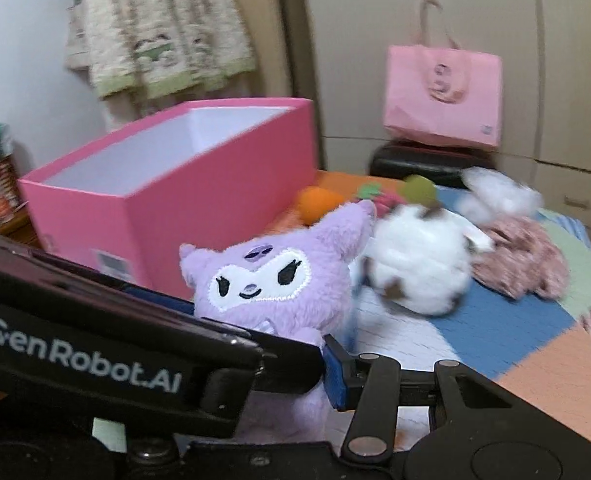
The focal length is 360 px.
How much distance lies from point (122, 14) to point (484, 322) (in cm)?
106.4

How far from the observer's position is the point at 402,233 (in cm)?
23.3

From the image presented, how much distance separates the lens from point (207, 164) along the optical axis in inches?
10.30

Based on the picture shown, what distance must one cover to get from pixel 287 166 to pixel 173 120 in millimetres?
209

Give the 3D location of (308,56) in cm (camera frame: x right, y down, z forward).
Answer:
(5.5, -61.0, 109.4)

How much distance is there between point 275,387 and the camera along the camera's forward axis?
0.104 metres

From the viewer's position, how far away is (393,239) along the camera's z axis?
0.237 m

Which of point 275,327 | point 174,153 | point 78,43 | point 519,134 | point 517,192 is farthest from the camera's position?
point 78,43

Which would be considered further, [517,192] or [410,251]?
[517,192]

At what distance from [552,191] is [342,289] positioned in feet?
3.736

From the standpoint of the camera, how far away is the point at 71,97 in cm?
123.2

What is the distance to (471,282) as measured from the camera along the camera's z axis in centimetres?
27.5

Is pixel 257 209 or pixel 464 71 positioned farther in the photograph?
pixel 464 71

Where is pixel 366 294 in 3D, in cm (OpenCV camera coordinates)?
(5.4, 4.0, 26.5)

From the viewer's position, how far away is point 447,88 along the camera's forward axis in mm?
830

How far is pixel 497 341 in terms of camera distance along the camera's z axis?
21.9 cm

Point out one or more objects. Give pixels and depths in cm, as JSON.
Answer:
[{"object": "purple plush doll", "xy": [279, 283], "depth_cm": 13.9}]

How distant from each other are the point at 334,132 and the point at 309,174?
2.540ft
